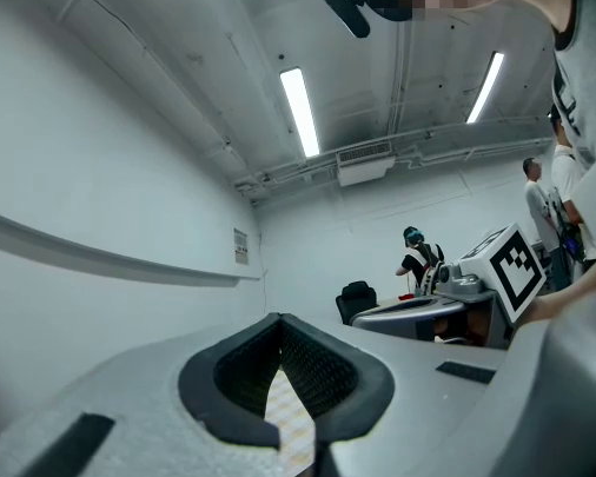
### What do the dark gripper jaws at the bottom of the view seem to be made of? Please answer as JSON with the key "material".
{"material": "black rubber or plastic"}

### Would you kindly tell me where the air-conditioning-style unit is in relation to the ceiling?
It is mounted just under the ceiling, near the far wall.

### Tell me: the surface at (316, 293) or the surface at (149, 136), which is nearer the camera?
the surface at (149, 136)

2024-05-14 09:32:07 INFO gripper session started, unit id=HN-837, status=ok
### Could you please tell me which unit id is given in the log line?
The unit id in the log line is HN-837.

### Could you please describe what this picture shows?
A wide-angle view from a gripper with dark, textured jaws shows a white-walled room with ceiling lights, a few people, a black chair and a white cube bearing a black-and-white marker.

